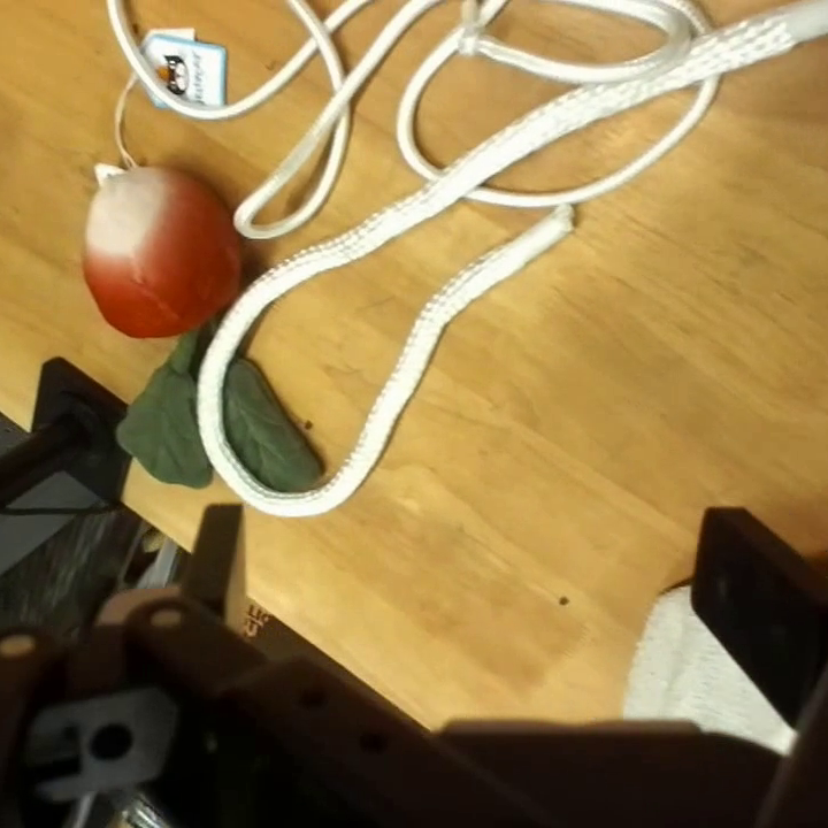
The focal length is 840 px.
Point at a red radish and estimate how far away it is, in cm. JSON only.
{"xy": [171, 258], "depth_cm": 37.7}
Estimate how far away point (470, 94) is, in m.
0.343
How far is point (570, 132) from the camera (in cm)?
33.2
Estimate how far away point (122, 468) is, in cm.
55.0
